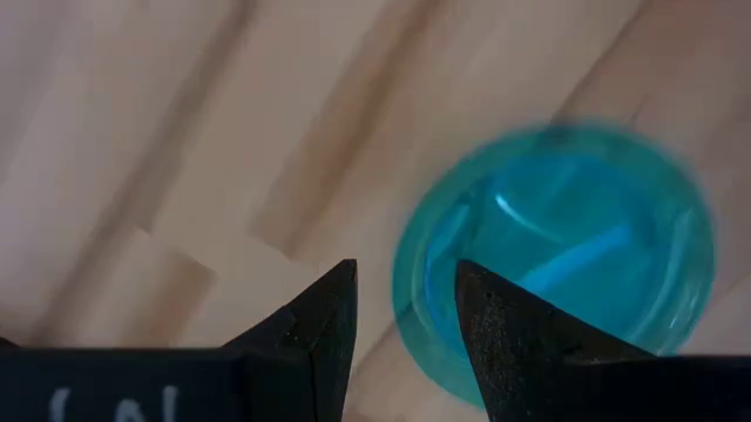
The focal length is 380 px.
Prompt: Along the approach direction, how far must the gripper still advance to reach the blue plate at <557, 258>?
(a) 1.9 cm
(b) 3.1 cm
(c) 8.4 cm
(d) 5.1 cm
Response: (c)

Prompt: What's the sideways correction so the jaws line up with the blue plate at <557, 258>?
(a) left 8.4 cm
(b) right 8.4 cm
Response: (b)

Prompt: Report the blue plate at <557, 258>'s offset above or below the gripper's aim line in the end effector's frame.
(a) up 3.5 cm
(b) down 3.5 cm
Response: (b)

